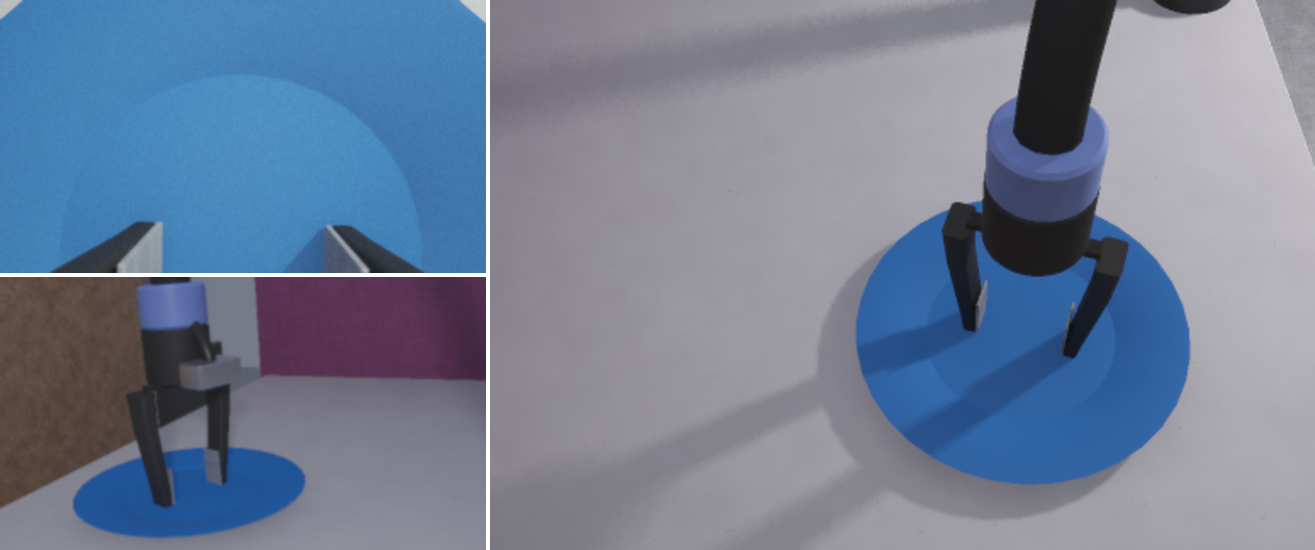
Work out how far the plate seen at (x=243, y=130) is from the camera's viewpoint.
0.124 metres.
Camera distance of the spot at pixel (x=213, y=14)?
0.116 metres.
Range to the spot at pixel (x=312, y=249)?
0.124 metres.
